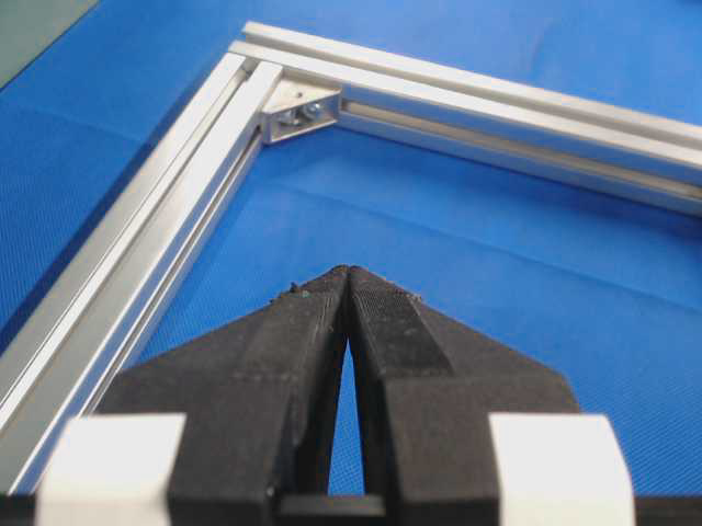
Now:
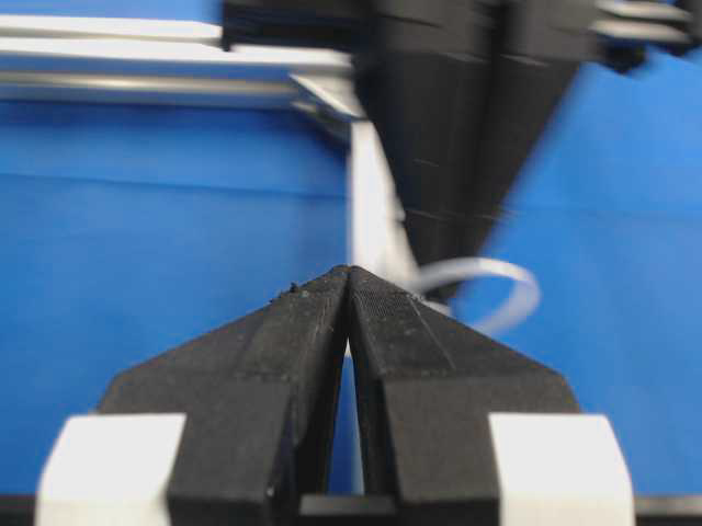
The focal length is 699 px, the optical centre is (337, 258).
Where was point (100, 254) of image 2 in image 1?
[515, 337]
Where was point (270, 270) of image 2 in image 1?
[695, 400]
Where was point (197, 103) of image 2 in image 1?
[607, 190]
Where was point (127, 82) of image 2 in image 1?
[544, 155]
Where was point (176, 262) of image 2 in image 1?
[593, 365]
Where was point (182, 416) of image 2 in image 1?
on the gripper
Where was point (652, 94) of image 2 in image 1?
out of view
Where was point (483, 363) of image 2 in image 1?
on the gripper
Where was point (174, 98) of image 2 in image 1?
[586, 180]
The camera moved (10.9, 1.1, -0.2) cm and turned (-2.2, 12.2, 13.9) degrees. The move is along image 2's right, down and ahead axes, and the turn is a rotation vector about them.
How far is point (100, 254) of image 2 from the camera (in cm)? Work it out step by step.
Match in image 1: (515, 337)
Lens distortion: small
With the camera's turn undone = (515, 337) rotated by (2.2, -12.2, -13.9) degrees = (374, 282)
Parallax in x = 374 - 100 = 274 px
Pixels from centre = 374 - 337 = 37 px
Depth = (focal length * move right - pixels from centre * move ahead) / parallax = (699 * 10.9 - 37 * (-0.2)) / 274 = (7619.1 - (-7.4)) / 274 = 7626.5 / 274 = 27.8 cm
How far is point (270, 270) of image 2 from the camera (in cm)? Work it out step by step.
Match in image 1: (695, 400)
Lens distortion: small
With the camera's turn undone = (695, 400) rotated by (2.2, -12.2, -13.9) degrees = (541, 297)
Parallax in x = 541 - 270 = 271 px
Pixels from centre = 541 - 337 = 204 px
Depth = (focal length * move right - pixels from centre * move ahead) / parallax = (699 * 10.9 - 204 * (-0.2)) / 271 = (7619.1 - (-40.8)) / 271 = 7659.9 / 271 = 28.3 cm
